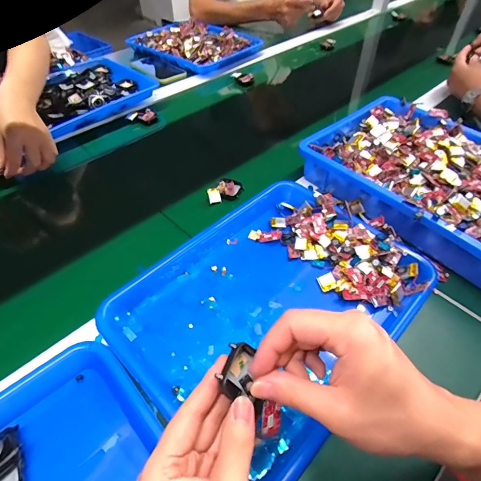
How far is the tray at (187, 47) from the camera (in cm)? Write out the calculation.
Endpoints: (129, 37), (253, 54)
Real size ~ 33.2 cm
Size in the image = sqrt((253 - 129)**2 + (54 - 37)**2) = 125 px
Focal length ~ 330 px
Distance from the camera = focal length * real size / size in the image = 330 * 33.2 / 125 = 87.6 cm
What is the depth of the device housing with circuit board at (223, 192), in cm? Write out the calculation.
Endpoints: (207, 194), (242, 186)
Real size ~ 5.8 cm
Size in the image = sqrt((242 - 207)**2 + (194 - 186)**2) = 36 px
Distance from the camera = focal length * real size / size in the image = 330 * 5.8 / 36 = 53.2 cm
